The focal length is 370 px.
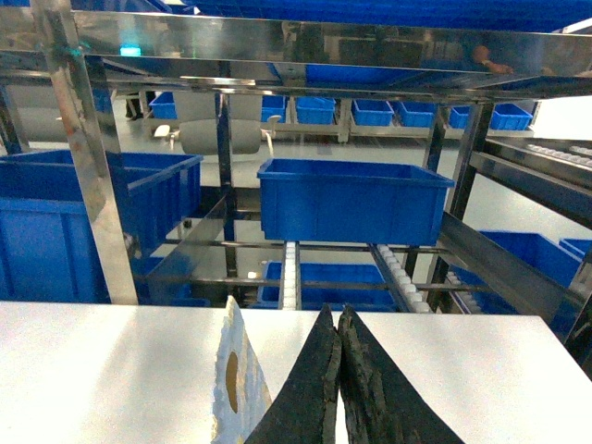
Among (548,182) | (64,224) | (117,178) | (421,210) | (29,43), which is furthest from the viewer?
(421,210)

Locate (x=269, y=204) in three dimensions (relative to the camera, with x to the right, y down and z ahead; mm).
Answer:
(-79, -56, 889)

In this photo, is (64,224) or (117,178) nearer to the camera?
(117,178)

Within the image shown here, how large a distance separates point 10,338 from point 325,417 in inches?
20.97

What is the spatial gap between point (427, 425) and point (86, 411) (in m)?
0.415

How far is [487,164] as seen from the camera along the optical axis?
1.000 metres

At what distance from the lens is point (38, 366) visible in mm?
412

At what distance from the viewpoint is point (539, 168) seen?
834 millimetres

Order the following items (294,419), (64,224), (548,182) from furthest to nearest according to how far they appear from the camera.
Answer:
(548,182) > (64,224) > (294,419)

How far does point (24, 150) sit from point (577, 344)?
1468 millimetres

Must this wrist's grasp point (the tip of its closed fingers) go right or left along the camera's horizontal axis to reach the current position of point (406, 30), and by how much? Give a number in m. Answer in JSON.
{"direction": "right", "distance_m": 0.087}

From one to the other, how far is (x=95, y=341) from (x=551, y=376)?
1.777 ft

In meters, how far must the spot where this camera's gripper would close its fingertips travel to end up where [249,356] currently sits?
0.218

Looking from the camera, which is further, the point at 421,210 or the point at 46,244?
the point at 421,210

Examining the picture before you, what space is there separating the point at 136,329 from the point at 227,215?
2.382ft

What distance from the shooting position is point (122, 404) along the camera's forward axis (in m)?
0.376

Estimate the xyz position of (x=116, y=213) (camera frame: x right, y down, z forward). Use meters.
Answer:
(-0.221, -0.018, 0.436)

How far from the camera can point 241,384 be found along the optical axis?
26.0 centimetres

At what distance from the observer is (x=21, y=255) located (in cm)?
54.4

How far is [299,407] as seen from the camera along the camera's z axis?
0.212 feet

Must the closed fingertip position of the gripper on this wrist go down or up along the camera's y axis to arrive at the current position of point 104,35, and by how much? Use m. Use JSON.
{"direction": "up", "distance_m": 0.204}

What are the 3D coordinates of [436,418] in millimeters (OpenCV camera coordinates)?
(23, 34, 65)

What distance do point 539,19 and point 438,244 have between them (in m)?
0.697

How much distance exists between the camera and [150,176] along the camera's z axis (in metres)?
0.831

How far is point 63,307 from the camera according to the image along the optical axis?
48.6cm

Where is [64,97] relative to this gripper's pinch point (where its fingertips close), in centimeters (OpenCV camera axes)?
(-25.1, -15.5, 27.1)
